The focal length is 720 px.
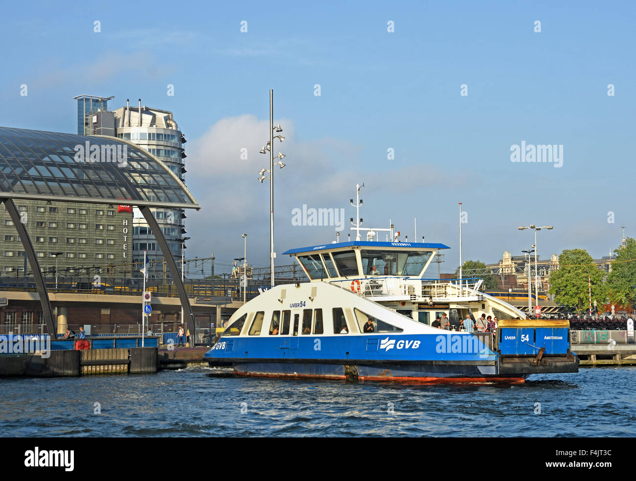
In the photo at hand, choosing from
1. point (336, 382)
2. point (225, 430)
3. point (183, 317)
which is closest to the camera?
point (225, 430)

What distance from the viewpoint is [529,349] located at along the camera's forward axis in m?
28.1

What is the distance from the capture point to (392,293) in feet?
110

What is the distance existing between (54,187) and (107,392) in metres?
21.8

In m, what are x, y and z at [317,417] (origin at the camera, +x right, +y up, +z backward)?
(-0.02, -5.43, -22.08)

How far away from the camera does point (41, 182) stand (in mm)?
46812

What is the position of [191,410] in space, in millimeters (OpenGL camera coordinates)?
(-4195, -5632, -23875)

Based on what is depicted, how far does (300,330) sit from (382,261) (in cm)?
518

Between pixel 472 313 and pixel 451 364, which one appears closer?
pixel 451 364

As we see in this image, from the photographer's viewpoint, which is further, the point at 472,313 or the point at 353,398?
the point at 472,313

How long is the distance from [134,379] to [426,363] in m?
15.1

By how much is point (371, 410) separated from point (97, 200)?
99.9ft

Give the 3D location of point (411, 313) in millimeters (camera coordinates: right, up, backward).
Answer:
(4294, -3358, -33156)

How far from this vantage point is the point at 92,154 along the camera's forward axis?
55031mm

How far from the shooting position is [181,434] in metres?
19.4

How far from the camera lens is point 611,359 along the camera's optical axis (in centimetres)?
4556

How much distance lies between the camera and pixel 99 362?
1543 inches

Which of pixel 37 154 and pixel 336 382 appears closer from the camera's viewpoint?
pixel 336 382

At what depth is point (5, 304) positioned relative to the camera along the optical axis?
56.1 m

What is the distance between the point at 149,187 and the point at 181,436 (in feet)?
114

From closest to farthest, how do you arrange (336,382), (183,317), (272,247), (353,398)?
(353,398)
(336,382)
(272,247)
(183,317)

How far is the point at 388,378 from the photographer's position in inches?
1189

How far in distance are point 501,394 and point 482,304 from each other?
331 inches
